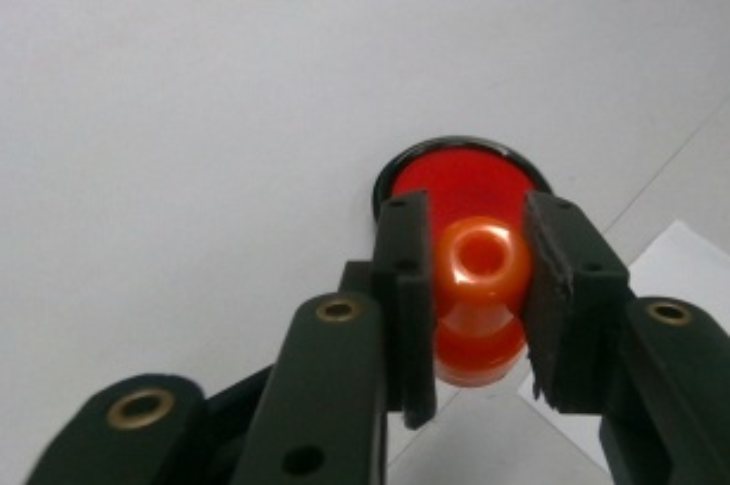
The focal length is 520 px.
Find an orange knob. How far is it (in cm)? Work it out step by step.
Position in the image: (479, 253)
Edge pixels: (481, 217), (481, 383)
Apparent size = 383 - 217 = 166 px
True size ≈ 3.4 cm
Distance = focal length * true size / apparent size = 520 * 3.4 / 166 = 10.7 cm
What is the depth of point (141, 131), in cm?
20.9
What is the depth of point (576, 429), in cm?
15.8
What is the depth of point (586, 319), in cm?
8.3
